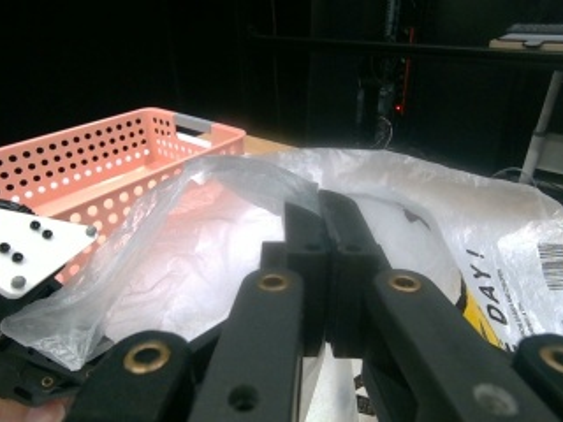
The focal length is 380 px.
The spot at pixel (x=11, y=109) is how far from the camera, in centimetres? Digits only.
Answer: 99
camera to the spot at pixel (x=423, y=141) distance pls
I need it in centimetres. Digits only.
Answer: 191
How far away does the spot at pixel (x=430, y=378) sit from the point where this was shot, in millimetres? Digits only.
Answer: 51
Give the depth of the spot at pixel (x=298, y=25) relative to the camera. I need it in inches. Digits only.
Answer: 54
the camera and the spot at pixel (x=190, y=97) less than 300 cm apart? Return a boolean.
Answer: true
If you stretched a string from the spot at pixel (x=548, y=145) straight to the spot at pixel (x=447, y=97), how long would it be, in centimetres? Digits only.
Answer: 48
